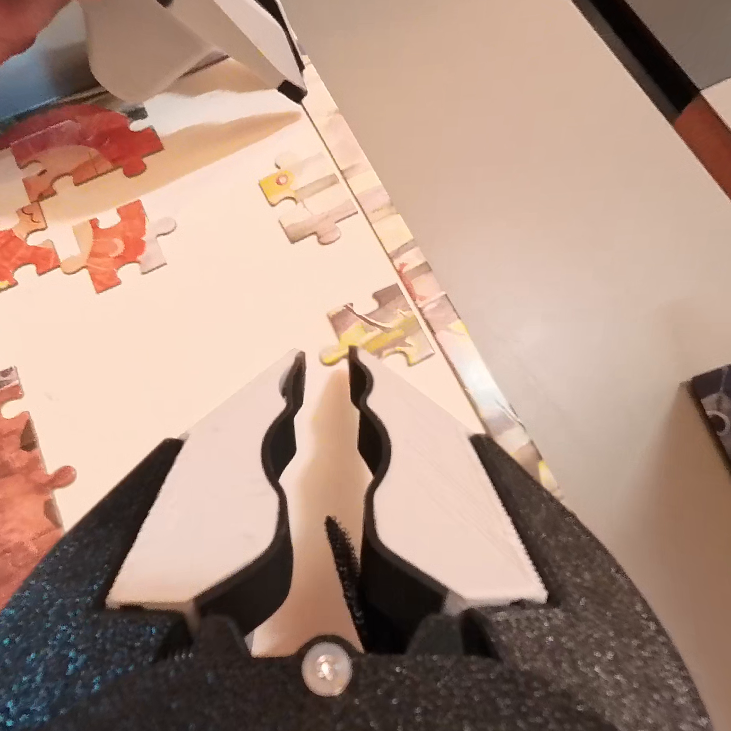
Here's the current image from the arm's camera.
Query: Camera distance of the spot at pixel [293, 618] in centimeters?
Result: 13.9 centimetres.
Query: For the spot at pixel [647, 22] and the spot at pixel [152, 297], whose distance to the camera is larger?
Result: The spot at pixel [647, 22].
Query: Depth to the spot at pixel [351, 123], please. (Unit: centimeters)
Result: 20.0 centimetres.
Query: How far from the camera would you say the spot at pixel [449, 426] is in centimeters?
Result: 9.9 centimetres.
